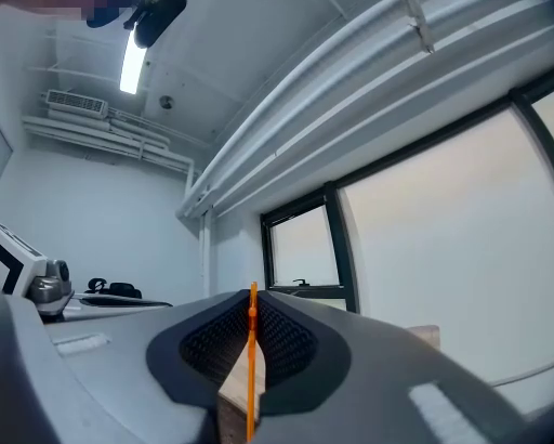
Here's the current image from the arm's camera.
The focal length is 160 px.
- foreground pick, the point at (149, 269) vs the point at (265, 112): the point at (265, 112)
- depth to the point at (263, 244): 1.82 m
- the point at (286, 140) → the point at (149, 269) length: 2.19 m
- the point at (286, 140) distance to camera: 1.06 m
